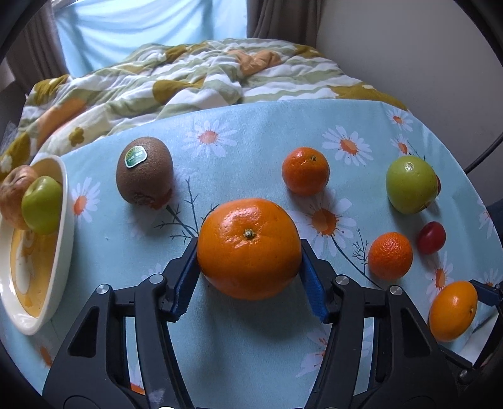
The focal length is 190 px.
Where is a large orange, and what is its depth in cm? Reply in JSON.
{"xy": [248, 248], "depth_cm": 8.4}
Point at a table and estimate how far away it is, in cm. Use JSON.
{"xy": [251, 132], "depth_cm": 18.6}
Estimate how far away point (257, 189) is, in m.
0.15
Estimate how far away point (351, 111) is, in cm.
22.0
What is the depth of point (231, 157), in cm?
16.9
